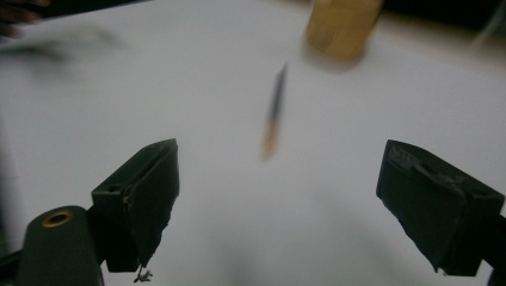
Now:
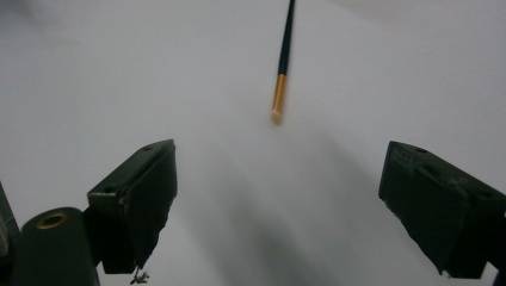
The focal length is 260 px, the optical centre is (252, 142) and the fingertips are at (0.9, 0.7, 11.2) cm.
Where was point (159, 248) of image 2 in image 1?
[161, 247]
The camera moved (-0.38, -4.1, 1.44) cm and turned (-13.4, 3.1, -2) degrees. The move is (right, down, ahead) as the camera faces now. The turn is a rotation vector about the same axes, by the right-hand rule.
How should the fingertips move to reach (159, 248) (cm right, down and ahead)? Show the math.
Match in image 1: (161, 247)
Lens distortion: small
Without the rotation = (161, 247) rotated by (13.4, -3.1, 2) degrees = (149, 179)
Disparity in y = 179 - 248 = -69 px
Pixels from centre = 179 - 142 = 37 px
Depth = (focal length * move down - pixels from centre * move ahead) / disparity = (260 * (-4.1) - 37 * 1.44) / (-69) = (-1066 - 53.28) / (-69) = -1119.28 / (-69) = 16.2 cm
Right of the camera = (x - centre x) * depth / focal length = (159 - 252) * 16.2 / 260 = -5.8 cm
Down from the camera = (y - centre y) * depth / focal length = (248 - 142) * 16.2 / 260 = 6.6 cm
Offset = (right, down, depth) - fingertips = (-5.8, 6.6, 16.2) - (0.9, 0.7, 11.2) = (-6.7, 5.9, 5.0) cm
Between the fingers? no
